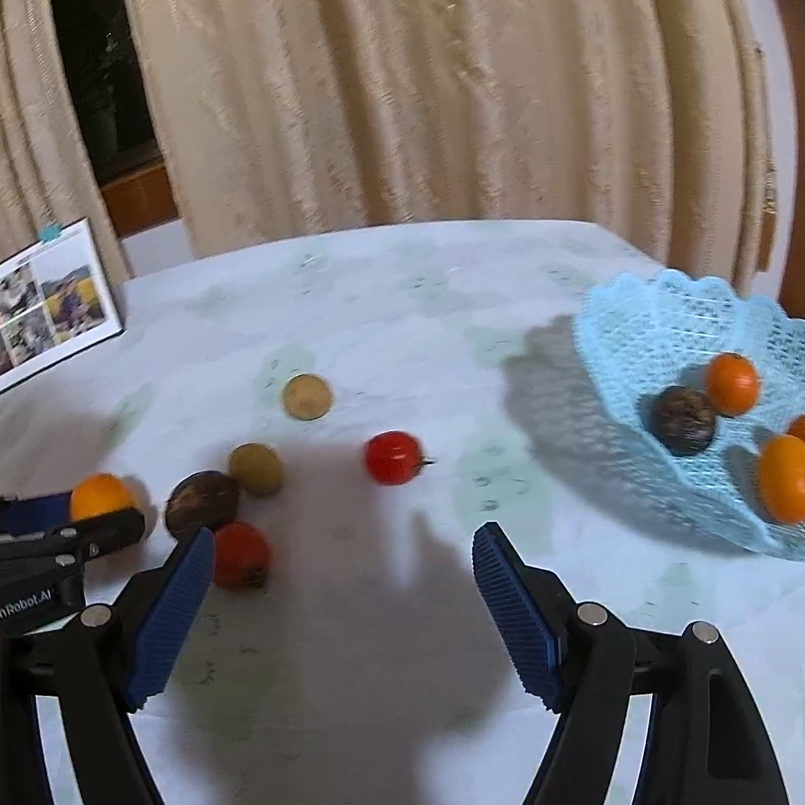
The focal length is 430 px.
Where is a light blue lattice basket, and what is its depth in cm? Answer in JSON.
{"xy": [642, 336], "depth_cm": 20.9}
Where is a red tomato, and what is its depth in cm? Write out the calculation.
Pixel: (392, 455)
Opposite edges: (367, 468), (420, 447)
Apparent size = √((420 − 367)² + (468 − 447)²) = 57 px
True size ≈ 2.6 cm
Depth = focal length × true size / apparent size = 430 × 2.6 / 57 = 19.6 cm
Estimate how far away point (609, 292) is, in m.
0.201
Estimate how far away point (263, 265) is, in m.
0.461
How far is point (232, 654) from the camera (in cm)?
14.5
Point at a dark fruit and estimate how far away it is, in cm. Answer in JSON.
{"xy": [684, 418], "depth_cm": 15.9}
